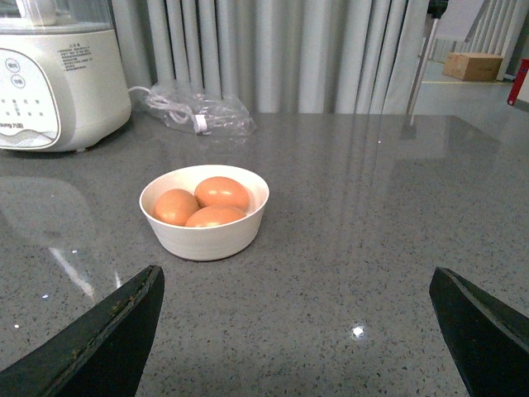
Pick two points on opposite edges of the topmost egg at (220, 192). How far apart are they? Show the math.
Real size ≈ 5.5 cm
Edge pixels: (195, 190), (249, 195)
Apparent size = √((249 − 195)² + (195 − 190)²) = 54 px
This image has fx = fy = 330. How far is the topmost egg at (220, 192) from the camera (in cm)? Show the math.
Depth = focal length × real size / apparent size = 330 × 5.5 / 54 = 33.6 cm
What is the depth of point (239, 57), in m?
0.674
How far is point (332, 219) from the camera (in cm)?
35.6
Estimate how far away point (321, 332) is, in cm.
23.1
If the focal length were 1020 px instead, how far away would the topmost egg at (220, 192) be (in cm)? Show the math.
Depth = focal length × real size / apparent size = 1020 × 5.5 / 54 = 103.9 cm
